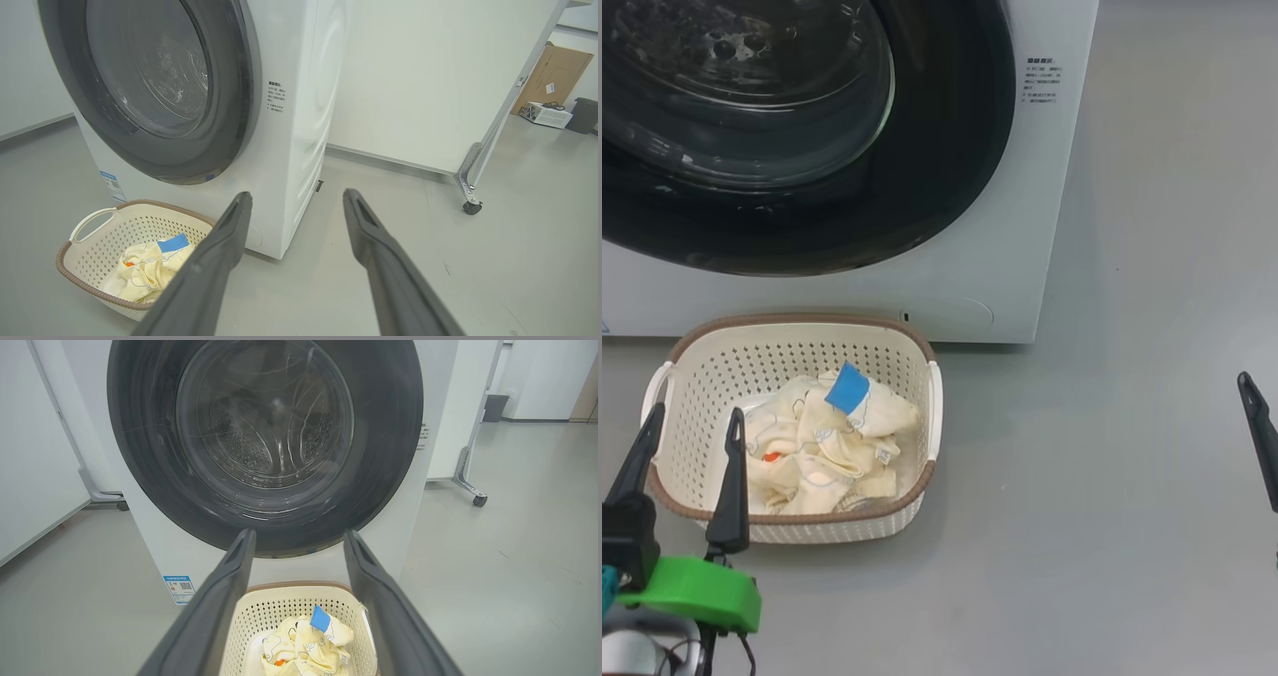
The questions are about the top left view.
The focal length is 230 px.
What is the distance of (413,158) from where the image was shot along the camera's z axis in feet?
3.39

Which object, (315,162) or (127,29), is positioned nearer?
(127,29)

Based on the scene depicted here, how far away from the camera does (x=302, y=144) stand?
479 millimetres

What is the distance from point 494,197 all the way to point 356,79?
807 millimetres

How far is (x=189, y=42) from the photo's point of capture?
424 mm

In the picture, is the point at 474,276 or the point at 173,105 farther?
the point at 474,276

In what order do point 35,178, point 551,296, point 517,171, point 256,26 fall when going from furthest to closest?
point 517,171, point 35,178, point 551,296, point 256,26

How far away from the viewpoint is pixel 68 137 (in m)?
1.08

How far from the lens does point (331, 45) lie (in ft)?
1.58

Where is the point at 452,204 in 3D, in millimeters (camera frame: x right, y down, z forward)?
(634, 153, 938)

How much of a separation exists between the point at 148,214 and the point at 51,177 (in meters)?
0.59

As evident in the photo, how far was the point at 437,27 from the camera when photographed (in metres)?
0.78

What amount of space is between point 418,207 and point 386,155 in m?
0.27

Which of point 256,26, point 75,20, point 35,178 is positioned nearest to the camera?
point 256,26

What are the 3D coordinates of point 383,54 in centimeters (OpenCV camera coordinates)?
(32.1, -42.0, 86.2)

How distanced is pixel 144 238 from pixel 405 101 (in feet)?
3.30

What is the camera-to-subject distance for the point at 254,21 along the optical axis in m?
0.33

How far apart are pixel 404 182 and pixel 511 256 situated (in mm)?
439

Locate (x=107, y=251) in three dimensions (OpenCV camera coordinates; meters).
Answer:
(-0.451, 0.203, 0.540)

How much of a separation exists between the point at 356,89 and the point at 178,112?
691 millimetres

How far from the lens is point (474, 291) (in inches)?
24.18

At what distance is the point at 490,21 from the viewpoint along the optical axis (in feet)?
2.40

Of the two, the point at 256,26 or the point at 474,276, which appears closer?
the point at 256,26
